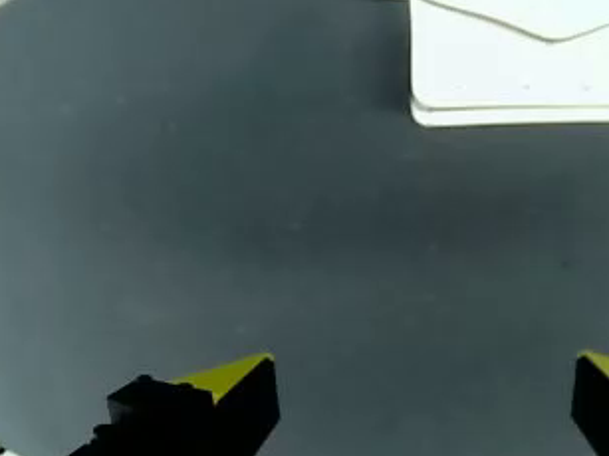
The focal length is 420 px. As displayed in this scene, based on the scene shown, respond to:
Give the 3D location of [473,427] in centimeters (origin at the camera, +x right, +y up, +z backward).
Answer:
(13.3, -17.4, -31.1)

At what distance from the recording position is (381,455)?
334 millimetres

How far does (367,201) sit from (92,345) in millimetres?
346

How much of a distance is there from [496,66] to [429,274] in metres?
0.164

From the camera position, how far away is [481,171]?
29.9 centimetres

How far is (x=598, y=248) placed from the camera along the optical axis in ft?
0.900

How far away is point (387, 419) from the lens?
0.331 metres

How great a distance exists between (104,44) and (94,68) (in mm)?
27

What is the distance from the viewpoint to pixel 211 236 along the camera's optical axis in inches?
14.39

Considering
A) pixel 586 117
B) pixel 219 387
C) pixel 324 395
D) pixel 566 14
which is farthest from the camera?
pixel 324 395

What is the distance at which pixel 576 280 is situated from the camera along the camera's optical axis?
11.06 inches

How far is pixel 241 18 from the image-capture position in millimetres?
351

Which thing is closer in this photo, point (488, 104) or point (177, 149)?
point (488, 104)

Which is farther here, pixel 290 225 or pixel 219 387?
pixel 290 225

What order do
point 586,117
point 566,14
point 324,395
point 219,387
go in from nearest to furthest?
point 219,387, point 566,14, point 586,117, point 324,395

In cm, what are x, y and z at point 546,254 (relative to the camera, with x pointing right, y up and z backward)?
(18.6, -2.3, -28.7)

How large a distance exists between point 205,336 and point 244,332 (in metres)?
0.042

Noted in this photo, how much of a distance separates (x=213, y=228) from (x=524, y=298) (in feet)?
0.872

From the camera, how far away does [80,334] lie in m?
0.425

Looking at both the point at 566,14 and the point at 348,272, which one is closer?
the point at 566,14

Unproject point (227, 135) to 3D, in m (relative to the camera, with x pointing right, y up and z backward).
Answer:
(-0.070, 0.078, -0.357)

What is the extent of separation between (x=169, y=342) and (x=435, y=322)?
0.249 metres

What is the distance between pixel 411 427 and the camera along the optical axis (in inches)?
12.81
